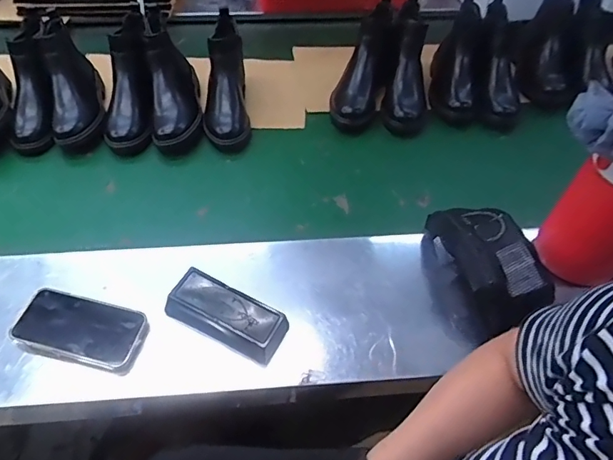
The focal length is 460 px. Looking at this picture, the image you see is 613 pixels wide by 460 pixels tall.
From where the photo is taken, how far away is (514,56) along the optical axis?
41.66 inches

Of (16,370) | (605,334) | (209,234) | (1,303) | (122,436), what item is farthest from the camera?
(122,436)

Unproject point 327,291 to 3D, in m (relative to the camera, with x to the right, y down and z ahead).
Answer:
(0.029, 0.089, 0.670)

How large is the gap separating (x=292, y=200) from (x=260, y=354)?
0.963 ft

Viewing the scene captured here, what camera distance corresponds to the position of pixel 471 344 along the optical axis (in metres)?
0.63

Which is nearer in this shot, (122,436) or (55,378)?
(55,378)

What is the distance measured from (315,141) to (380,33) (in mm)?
241

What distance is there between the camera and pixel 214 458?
0.56m

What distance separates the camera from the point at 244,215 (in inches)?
30.05

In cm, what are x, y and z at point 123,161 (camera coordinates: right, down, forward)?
(-34.0, -12.8, 84.4)

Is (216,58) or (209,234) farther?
(216,58)

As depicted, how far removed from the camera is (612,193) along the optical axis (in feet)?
1.90

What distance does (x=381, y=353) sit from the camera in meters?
0.62

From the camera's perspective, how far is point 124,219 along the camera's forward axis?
0.76 meters

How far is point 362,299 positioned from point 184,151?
46.2 cm

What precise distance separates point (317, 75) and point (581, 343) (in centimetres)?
87.0

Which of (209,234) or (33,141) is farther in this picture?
(33,141)

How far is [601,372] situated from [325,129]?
2.407ft

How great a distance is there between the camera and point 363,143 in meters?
0.92

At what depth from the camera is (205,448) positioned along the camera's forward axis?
57.3cm

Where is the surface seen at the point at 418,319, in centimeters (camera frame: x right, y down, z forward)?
(15.5, 12.4, 65.2)

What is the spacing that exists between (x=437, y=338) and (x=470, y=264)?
0.355ft

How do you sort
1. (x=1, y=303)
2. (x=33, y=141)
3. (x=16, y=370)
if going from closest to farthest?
(x=16, y=370) → (x=1, y=303) → (x=33, y=141)
